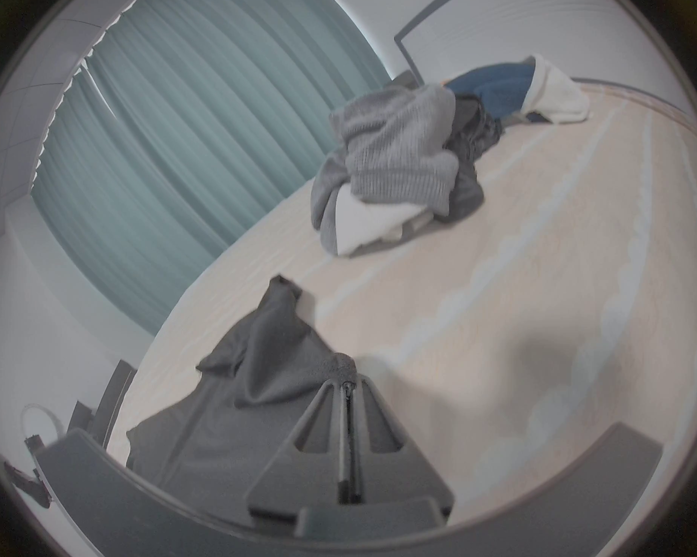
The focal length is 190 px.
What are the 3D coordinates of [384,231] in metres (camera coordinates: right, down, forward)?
(0.030, -0.039, 0.158)

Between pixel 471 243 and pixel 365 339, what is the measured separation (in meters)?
0.104

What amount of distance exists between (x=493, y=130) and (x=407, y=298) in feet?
0.977

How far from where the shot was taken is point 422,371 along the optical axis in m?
0.093

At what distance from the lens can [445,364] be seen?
8.9cm

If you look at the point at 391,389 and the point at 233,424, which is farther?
the point at 233,424

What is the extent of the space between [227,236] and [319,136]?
0.986 metres

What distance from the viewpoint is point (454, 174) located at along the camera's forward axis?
13.1cm

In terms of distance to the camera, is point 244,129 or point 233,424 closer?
point 233,424

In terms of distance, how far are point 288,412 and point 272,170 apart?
4.627 ft

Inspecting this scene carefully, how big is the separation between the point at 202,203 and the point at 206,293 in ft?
3.342

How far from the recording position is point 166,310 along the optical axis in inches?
59.77

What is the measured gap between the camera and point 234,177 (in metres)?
1.112

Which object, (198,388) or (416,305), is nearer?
(416,305)

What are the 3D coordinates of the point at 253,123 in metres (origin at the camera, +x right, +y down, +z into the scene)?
(-0.598, -0.991, 0.954)

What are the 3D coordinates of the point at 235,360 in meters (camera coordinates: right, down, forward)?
(-0.108, 0.079, 0.161)

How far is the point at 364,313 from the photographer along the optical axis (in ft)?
0.467

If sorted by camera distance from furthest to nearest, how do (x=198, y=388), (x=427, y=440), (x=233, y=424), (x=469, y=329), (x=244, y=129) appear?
(x=244, y=129) > (x=198, y=388) > (x=233, y=424) > (x=469, y=329) > (x=427, y=440)

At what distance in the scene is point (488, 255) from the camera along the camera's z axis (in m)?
0.114

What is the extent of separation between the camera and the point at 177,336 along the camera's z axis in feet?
1.428

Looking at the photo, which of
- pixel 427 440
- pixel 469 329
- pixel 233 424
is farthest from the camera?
pixel 233 424

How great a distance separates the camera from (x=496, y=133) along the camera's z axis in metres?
0.203

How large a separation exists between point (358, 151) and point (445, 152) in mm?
72
